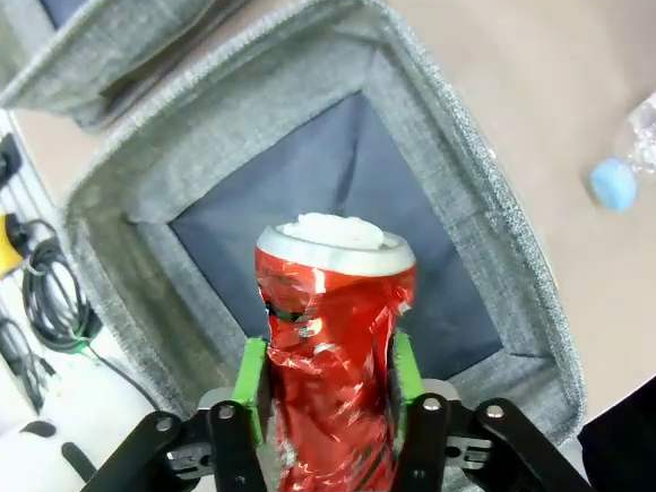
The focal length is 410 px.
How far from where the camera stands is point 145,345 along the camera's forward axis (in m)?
0.22

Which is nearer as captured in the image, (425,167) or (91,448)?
(425,167)

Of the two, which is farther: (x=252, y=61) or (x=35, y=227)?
(x=35, y=227)

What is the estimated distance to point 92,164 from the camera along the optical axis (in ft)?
0.62

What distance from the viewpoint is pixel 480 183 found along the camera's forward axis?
18.6cm

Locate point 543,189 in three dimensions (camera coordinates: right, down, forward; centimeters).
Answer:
(14.5, -3.8, 25.0)

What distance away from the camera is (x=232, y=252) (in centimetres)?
27.6

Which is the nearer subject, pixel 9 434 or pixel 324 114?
pixel 324 114

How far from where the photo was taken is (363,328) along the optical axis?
0.412 feet

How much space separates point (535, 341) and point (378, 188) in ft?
0.49

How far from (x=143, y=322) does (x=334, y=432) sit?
0.16m

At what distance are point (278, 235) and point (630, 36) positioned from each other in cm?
29.6

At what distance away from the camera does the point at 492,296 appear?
0.847 feet

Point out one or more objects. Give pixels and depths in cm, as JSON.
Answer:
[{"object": "red can", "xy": [335, 344], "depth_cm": 12.3}]

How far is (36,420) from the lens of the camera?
13.62 inches

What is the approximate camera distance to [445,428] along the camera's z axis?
91mm

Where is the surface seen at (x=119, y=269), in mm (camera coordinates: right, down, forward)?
(-133, 15, 238)

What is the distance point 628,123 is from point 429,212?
168 mm
